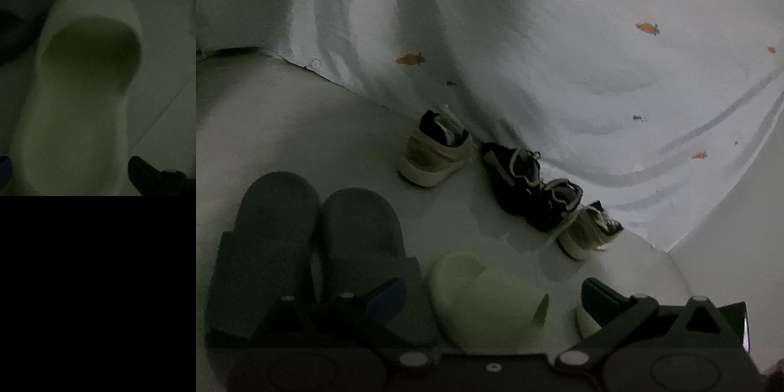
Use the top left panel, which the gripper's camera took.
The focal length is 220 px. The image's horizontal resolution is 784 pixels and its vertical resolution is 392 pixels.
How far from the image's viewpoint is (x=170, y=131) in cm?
23.1

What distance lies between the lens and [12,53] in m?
0.238

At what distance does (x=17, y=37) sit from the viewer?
220mm

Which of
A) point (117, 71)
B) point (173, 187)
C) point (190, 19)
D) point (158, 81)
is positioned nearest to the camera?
point (173, 187)

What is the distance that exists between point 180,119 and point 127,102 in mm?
67

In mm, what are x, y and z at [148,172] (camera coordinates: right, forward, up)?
(27, 108, -39)

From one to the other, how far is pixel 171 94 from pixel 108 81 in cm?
9.3

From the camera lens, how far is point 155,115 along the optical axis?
0.777 ft

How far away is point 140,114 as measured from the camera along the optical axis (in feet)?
0.767

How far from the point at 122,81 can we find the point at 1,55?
142mm

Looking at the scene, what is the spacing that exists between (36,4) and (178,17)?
0.224 m

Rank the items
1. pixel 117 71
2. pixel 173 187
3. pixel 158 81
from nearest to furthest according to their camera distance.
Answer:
1. pixel 173 187
2. pixel 117 71
3. pixel 158 81

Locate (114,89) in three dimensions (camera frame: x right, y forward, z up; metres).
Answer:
(0.016, 0.205, 0.008)

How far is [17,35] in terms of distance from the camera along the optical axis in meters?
0.219

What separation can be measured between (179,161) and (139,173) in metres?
0.124

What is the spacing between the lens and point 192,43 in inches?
11.95

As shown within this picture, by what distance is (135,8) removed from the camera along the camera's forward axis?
1.031ft

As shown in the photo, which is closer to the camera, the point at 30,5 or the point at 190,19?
the point at 30,5

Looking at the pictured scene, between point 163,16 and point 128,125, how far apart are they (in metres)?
0.197

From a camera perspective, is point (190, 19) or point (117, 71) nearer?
point (117, 71)

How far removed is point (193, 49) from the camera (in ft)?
0.977

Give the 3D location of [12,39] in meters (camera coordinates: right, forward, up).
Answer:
(-0.091, 0.218, 0.064)
